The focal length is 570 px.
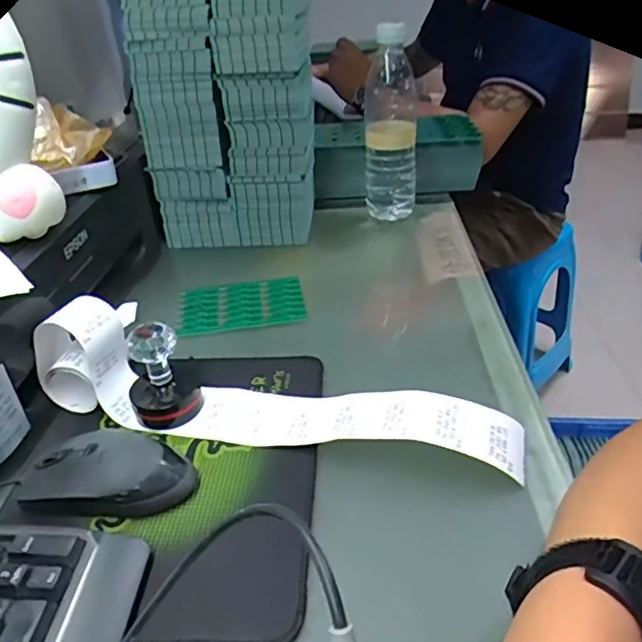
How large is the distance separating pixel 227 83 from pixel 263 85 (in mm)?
39

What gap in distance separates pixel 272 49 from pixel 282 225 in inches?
7.63

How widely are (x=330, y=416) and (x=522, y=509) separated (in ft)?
0.468

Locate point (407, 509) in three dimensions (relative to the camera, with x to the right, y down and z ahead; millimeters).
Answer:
(54, 118, 356)

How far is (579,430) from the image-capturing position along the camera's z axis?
1.162 meters

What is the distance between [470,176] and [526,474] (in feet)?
1.629

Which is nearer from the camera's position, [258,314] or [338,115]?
[258,314]

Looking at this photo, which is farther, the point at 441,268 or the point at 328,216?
the point at 328,216

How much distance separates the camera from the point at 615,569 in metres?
0.238

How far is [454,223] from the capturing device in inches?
27.92

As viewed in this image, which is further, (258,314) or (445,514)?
(258,314)

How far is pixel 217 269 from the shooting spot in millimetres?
720

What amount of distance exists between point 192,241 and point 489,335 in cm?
38.4

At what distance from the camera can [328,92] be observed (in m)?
1.118

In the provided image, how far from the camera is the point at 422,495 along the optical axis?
357 millimetres

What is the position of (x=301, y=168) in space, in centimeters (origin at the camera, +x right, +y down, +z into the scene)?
(-2.3, -17.4, 65.1)

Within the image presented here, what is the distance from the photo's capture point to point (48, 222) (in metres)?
0.442

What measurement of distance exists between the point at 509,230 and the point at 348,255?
0.488 meters

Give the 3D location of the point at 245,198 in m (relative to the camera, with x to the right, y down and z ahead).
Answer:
(-0.090, -0.145, 0.674)

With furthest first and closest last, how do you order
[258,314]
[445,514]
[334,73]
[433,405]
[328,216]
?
[334,73] → [328,216] → [258,314] → [433,405] → [445,514]

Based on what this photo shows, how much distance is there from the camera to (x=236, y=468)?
398mm

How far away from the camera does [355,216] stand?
76.0 cm

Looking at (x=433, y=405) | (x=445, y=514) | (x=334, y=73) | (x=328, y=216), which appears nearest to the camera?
(x=445, y=514)
